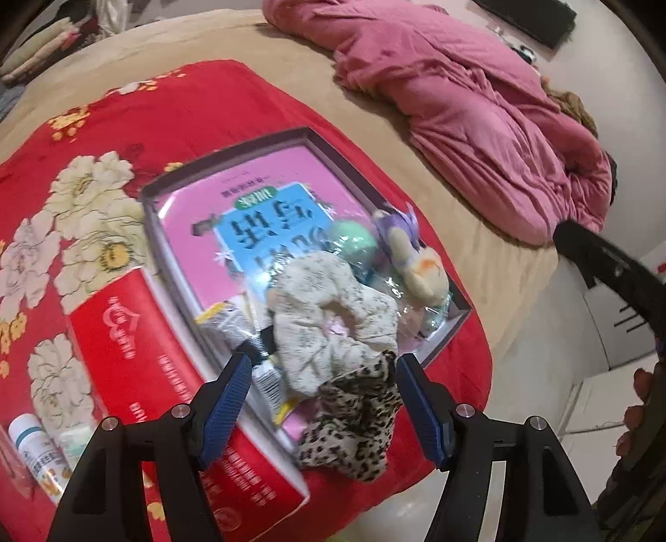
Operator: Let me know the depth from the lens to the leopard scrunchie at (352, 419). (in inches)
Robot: Approx. 5.9 inches
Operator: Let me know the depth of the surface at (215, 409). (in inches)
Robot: Approx. 2.9 inches
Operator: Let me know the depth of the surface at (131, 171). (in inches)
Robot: Approx. 9.9 inches
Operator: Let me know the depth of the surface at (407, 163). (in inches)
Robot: Approx. 15.5 inches
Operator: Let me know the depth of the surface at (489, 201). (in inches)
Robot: Approx. 14.1 inches
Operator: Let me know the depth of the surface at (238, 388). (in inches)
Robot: Approx. 3.8 inches
